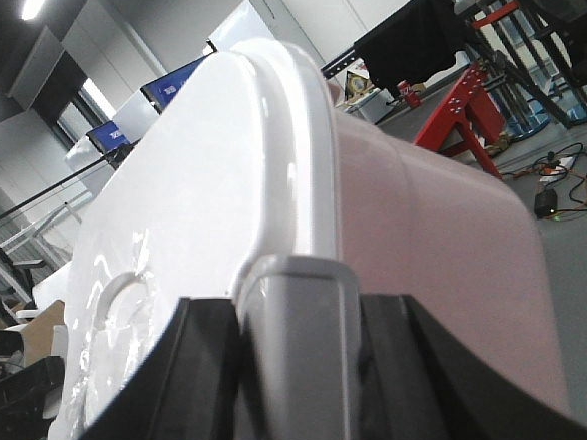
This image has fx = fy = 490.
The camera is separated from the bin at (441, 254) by 0.190 m.
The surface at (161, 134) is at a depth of 0.225 m.
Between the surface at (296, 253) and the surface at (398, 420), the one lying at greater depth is the surface at (296, 253).
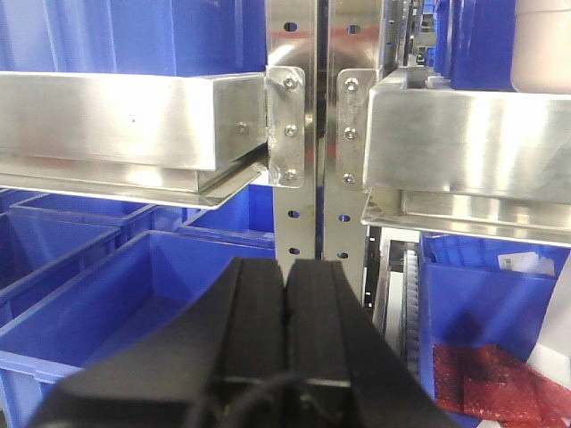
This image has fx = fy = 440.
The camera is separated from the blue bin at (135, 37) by 0.408 m.
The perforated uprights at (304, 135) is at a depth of 0.442 m.
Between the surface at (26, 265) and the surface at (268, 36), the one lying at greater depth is the surface at (26, 265).
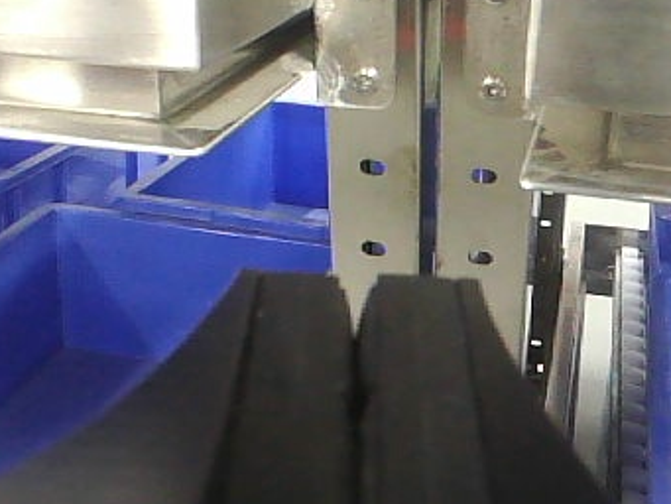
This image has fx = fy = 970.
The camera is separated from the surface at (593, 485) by 0.081 m.
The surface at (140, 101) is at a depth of 0.344 m.
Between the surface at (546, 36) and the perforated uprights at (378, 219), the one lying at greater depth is the perforated uprights at (378, 219).
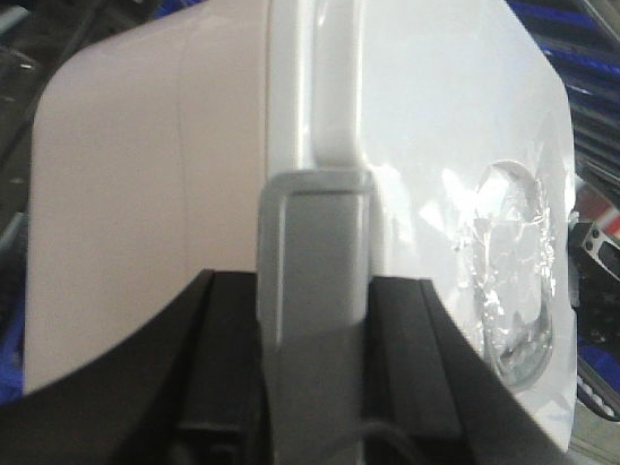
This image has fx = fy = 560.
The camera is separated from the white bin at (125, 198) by 0.157 m.
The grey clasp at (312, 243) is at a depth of 0.098 m.
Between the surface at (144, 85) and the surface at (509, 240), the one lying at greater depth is the surface at (509, 240).
